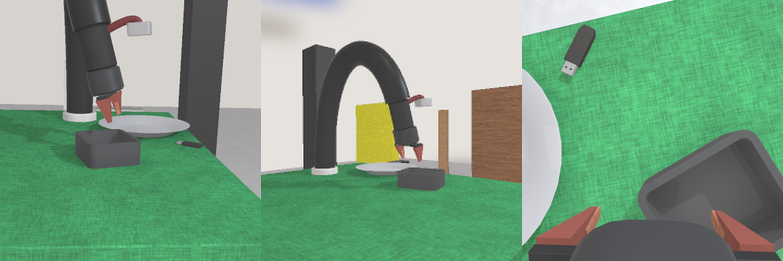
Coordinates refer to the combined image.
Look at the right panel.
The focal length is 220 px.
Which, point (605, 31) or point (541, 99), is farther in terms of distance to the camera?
point (605, 31)

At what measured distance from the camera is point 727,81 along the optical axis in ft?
0.709

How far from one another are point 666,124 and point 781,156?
117 millimetres

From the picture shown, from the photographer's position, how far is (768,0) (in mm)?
222

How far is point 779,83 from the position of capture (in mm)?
214

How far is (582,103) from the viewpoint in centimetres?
22.0

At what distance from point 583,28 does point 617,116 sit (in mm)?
97

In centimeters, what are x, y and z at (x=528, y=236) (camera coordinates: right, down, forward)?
(-10.9, 9.3, 19.2)

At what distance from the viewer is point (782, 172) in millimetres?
206

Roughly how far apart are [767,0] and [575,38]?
0.202m

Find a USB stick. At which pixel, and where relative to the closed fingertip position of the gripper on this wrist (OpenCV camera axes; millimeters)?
[578, 49], offset (-76, -137, 73)

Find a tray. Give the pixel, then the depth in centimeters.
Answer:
(727, 189), 20.4 centimeters

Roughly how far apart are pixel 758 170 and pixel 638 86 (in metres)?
0.139

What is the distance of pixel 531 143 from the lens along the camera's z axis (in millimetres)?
210

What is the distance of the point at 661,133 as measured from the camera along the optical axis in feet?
0.704

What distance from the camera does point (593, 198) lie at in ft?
0.695

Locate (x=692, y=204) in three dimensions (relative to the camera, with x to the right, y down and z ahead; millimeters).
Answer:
(39, 71, 204)
